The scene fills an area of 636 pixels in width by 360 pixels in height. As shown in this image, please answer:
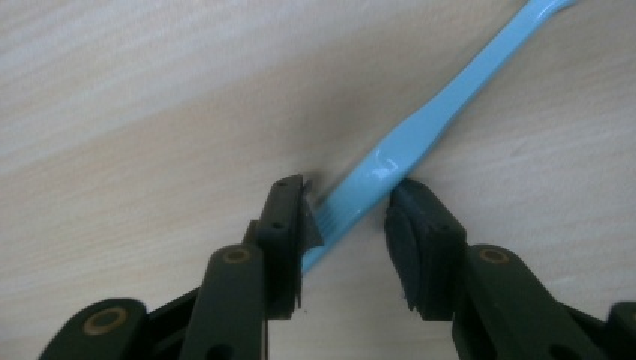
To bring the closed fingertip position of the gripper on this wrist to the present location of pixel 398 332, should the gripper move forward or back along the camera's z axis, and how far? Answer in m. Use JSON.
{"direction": "forward", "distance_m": 0.026}

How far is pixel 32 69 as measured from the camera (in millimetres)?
119

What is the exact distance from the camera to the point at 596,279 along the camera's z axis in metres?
0.114

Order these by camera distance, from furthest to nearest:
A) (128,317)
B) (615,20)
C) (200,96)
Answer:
(200,96), (615,20), (128,317)

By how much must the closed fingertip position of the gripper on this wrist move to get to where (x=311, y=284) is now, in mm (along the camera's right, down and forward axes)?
(-11, 37, 24)

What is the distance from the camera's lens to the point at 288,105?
0.108 metres

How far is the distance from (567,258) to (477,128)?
5.9 centimetres

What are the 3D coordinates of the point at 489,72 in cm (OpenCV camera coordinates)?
(4.9, -3.1, 9.3)

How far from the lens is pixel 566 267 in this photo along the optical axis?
0.114 meters

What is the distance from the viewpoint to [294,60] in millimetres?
102

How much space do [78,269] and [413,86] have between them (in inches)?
6.81

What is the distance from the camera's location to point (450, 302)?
0.237 feet

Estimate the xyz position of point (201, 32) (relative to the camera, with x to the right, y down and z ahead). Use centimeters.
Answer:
(-3.7, -4.7, 10.3)

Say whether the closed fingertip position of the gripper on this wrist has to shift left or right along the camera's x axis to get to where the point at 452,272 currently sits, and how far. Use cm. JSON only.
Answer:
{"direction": "right", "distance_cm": 2.0}

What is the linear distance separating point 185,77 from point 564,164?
0.126 meters

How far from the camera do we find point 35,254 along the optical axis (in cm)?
15.9

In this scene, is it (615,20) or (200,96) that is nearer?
(615,20)

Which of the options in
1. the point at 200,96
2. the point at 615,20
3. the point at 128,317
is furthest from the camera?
the point at 200,96

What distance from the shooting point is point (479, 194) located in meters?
0.109

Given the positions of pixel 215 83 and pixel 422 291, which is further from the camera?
pixel 215 83

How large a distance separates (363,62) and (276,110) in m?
0.032

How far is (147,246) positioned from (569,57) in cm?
16.8

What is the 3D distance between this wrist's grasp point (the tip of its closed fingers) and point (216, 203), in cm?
5.1

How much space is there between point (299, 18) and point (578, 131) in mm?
89

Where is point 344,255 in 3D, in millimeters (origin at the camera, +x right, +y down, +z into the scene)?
(11, 30, 128)

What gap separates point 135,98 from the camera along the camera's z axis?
117 millimetres

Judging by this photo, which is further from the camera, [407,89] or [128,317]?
[407,89]
